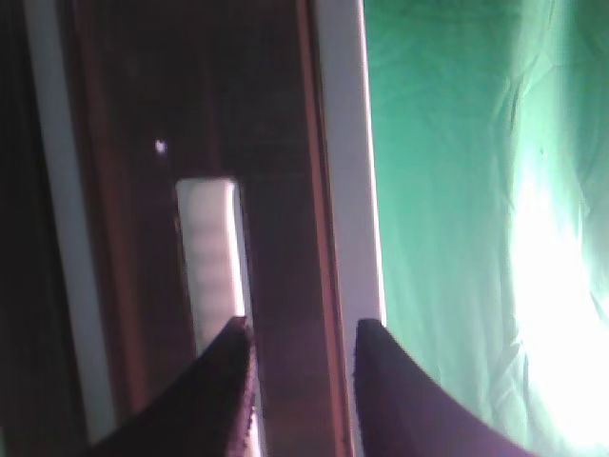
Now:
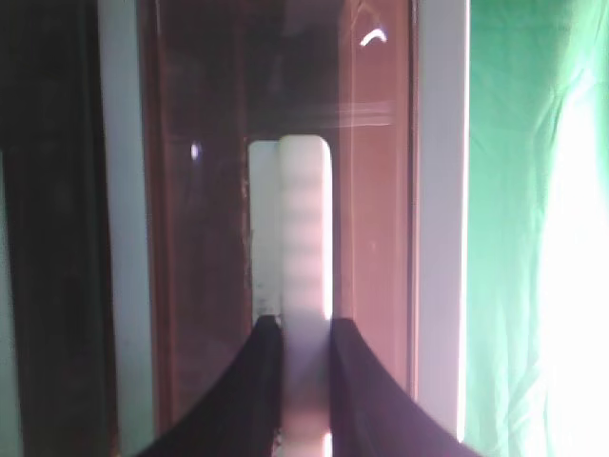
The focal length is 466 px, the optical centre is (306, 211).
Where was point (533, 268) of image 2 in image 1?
[502, 251]
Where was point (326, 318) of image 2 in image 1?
moved
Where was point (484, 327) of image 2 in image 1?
[460, 310]
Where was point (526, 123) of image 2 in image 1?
[485, 111]
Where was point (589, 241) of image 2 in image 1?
[556, 221]
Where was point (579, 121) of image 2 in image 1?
[538, 105]
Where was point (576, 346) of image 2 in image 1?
[550, 323]
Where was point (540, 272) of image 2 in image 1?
[509, 255]
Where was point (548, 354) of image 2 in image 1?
[523, 333]
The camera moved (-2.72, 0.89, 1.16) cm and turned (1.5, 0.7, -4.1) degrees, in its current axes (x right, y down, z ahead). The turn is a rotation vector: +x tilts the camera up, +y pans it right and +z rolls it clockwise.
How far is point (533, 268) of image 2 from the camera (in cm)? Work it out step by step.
Match in image 1: (502, 251)
Lens distortion: small
Corrected for the turn = (502, 251) rotated by (-1.5, -0.7, 4.1) degrees = (492, 277)
Parallax in x = 492 - 533 = -41 px
Pixels from centre = 492 - 306 = 186 px
Depth = (focal length * move right - pixels from centre * move ahead) / parallax = (466 * (-2.72) - 186 * 1.16) / (-41) = (-1267.52 - 215.76) / (-41) = -1483.28 / (-41) = 36.2 cm
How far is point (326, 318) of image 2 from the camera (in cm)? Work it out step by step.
Match in image 1: it moved, so can't triangulate
Estimated depth: about 10.5 cm
